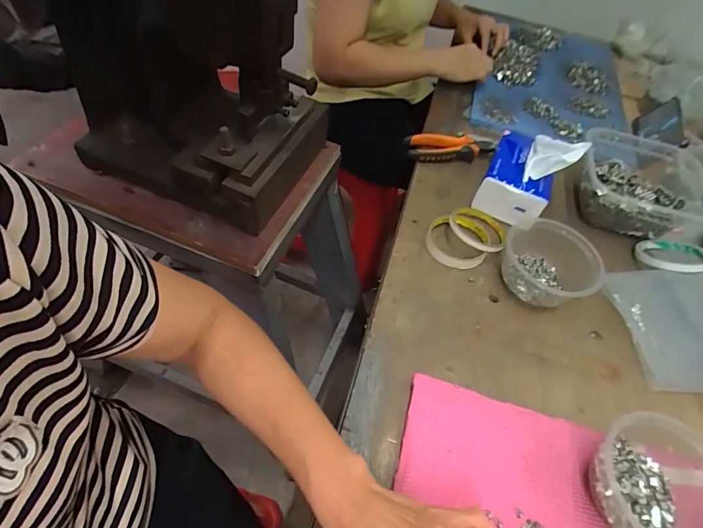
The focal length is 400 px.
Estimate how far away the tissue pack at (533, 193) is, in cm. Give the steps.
Opposite edges: (548, 136), (507, 224)
True size parallel to the image plane ≈ 14.0 cm
Apparent size = √((548 - 507)² + (224 - 136)²) = 97 px
Distance from the camera = focal length × true size / apparent size = 400 × 14.0 / 97 = 57.7 cm
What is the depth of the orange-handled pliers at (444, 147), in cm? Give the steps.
Opposite edges: (404, 146), (495, 146)
True size parallel to the image plane ≈ 15.1 cm
Apparent size = 495 - 404 = 91 px
Distance from the camera = focal length × true size / apparent size = 400 × 15.1 / 91 = 66.4 cm
